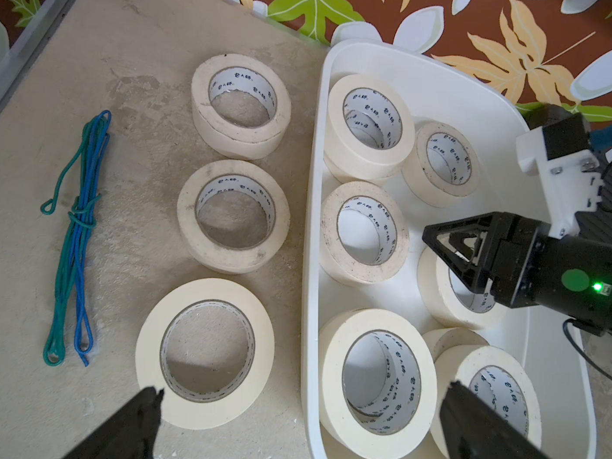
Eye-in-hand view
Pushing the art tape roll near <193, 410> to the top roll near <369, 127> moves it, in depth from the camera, farther
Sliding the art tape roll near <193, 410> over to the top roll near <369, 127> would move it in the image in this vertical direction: up.
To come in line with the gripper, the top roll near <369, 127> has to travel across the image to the left.
